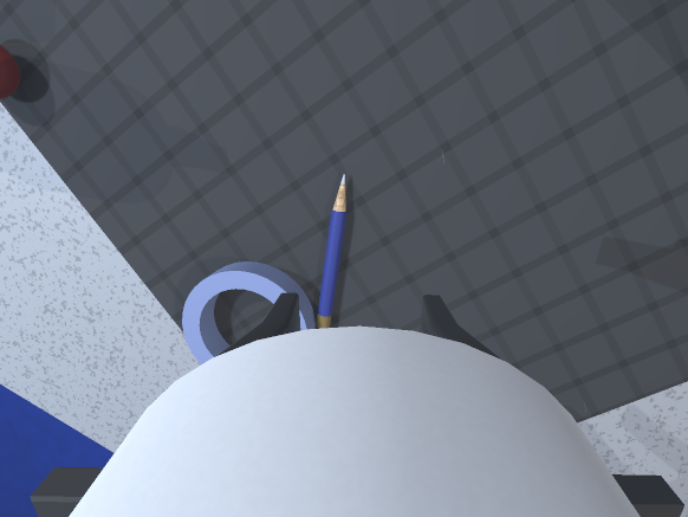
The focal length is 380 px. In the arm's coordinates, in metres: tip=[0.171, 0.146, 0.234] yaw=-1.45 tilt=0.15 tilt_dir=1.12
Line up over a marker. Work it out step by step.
Marker: pixel (332, 258)
Going straight down, the gripper lands at: (391, 214)
Error right in the picture ≈ -0.043 m
Error up in the picture ≈ -0.033 m
Picture right, in the arm's axes = (cos(yaw), sin(yaw)) = (cos(-1.45), sin(-1.45)) = (0.121, -0.993)
Picture up, in the arm's axes = (-sin(yaw), cos(yaw)) = (0.993, 0.121)
Move = error right × picture right + error up × picture up = -0.043 × (0.121, -0.993) + (-0.033) × (0.993, 0.121) = (-0.038, 0.039) m
New position = tip + move = (0.171, 0.146) + (-0.038, 0.039) = (0.133, 0.185) m
Length of the move = √((-0.038)² + 0.039²) = 0.054 m
Lined up already (within 0.02 m)? 0.054 ≥ 0.02, so no
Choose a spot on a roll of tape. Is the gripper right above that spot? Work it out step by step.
Roll of tape: pixel (228, 278)
Going straight down, the gripper lands at: (391, 214)
Error right in the picture ≈ -0.123 m
Error up in the picture ≈ -0.050 m
Picture right, in the arm's axes = (cos(yaw), sin(yaw)) = (cos(-1.45), sin(-1.45)) = (0.121, -0.993)
Picture up, in the arm's axes = (-sin(yaw), cos(yaw)) = (0.993, 0.121)
Move = error right × picture right + error up × picture up = -0.123 × (0.121, -0.993) + (-0.050) × (0.993, 0.121) = (-0.065, 0.116) m
New position = tip + move = (0.171, 0.146) + (-0.065, 0.116) = (0.106, 0.262) m
Length of the move = √((-0.065)² + 0.116²) = 0.133 m
Lined up (within 0.02 m)? 0.133 ≥ 0.02, so no
